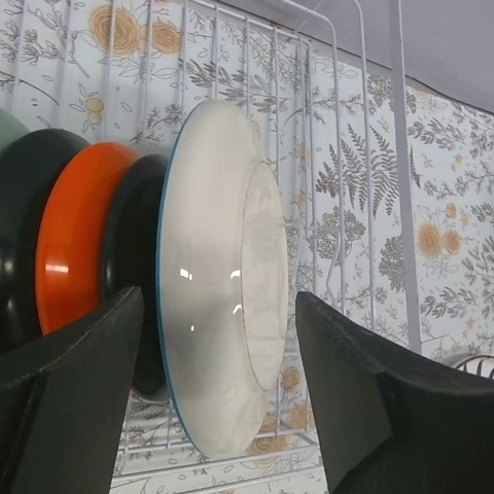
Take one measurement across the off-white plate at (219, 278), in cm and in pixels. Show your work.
True span ≈ 16.7 cm
Opposite edges: (216, 100), (229, 457)
Span in pixels = √((229 - 216)² + (457 - 100)²) = 357 px
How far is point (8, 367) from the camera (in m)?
0.08
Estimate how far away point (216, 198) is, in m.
0.17
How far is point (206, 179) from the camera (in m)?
0.17
